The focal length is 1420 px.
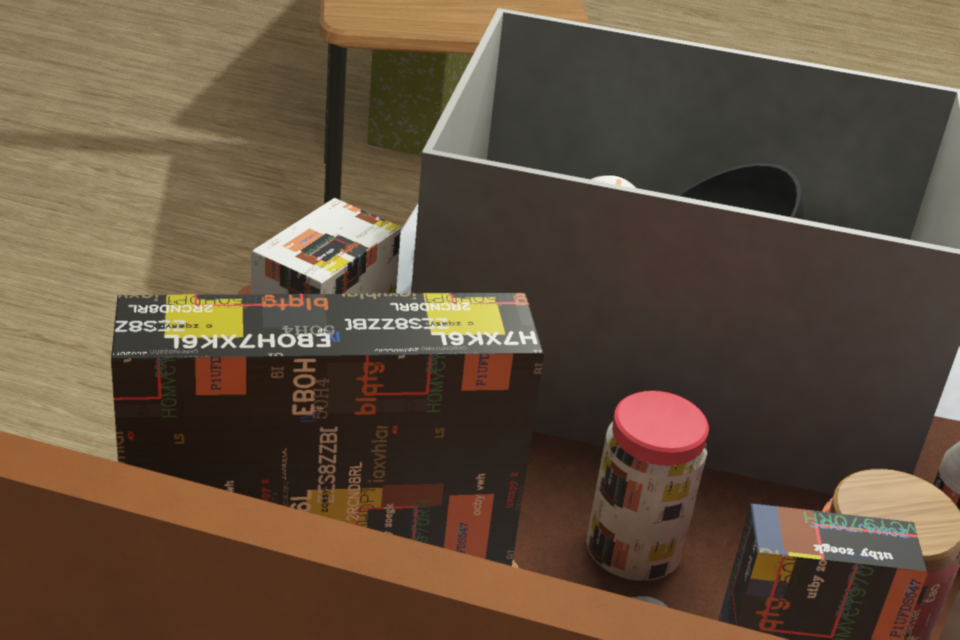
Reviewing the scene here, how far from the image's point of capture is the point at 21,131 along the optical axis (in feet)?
9.101

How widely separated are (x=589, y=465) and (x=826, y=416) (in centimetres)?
17.5

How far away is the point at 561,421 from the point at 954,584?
0.300 metres

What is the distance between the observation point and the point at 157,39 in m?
3.162

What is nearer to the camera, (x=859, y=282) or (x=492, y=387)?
(x=492, y=387)

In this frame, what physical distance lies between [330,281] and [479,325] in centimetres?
28.5

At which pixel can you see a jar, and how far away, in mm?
(647,485), 904 mm

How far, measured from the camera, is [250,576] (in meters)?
0.457

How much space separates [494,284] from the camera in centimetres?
101.0

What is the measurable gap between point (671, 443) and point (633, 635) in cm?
46.7

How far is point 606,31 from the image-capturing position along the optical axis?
3.798 ft

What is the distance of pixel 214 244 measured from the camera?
8.253ft

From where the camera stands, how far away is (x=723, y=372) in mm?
1011

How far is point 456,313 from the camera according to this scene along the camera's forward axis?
69.8cm

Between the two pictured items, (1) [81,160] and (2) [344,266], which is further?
(1) [81,160]

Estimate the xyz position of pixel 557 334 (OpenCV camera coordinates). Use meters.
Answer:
(0.056, 0.010, 1.023)

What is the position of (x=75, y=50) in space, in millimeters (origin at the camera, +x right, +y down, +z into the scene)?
(-878, -585, 3080)

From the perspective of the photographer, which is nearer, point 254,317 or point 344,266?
point 254,317
